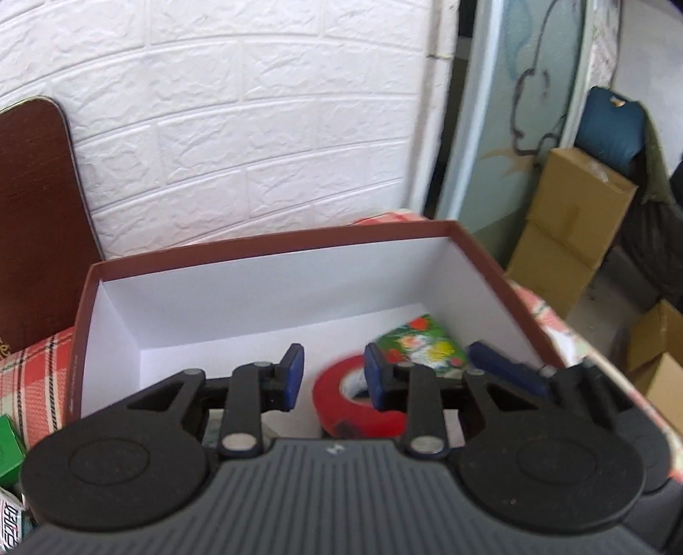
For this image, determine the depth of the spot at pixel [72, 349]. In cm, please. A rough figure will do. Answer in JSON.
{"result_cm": 13}
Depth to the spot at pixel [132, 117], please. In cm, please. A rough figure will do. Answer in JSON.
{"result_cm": 23}
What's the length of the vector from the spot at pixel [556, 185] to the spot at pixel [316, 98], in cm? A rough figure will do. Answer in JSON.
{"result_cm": 87}
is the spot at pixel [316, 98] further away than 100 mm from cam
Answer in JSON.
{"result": true}
